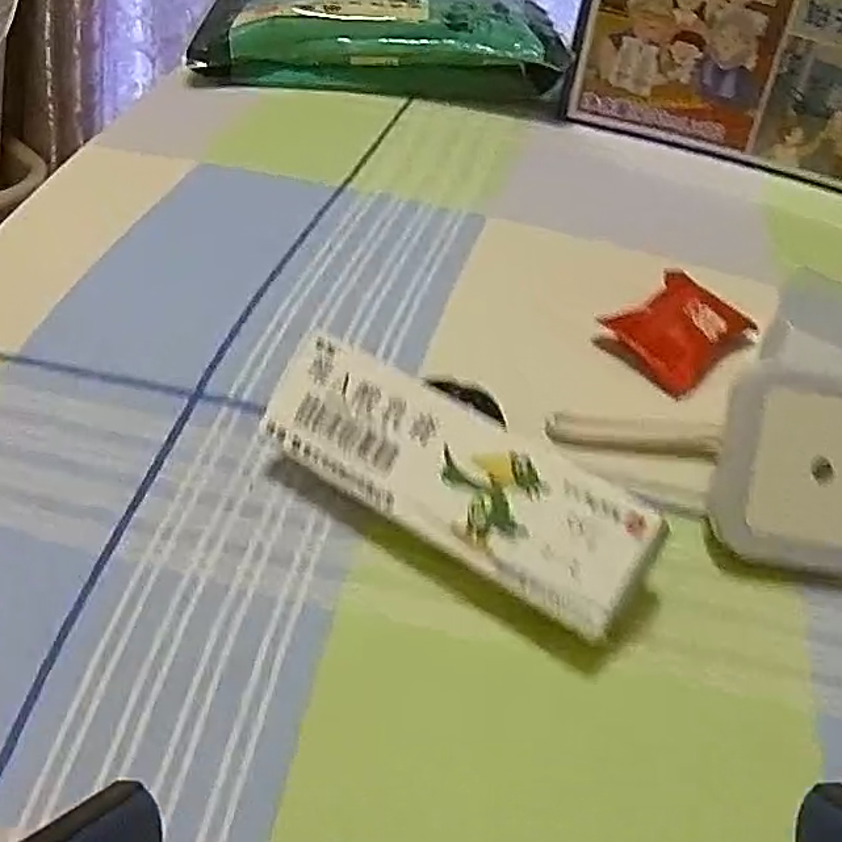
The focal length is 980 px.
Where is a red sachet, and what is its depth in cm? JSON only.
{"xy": [682, 327], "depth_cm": 38.0}
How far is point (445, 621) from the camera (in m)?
0.281
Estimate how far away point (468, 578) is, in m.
0.295
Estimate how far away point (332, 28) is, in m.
0.504
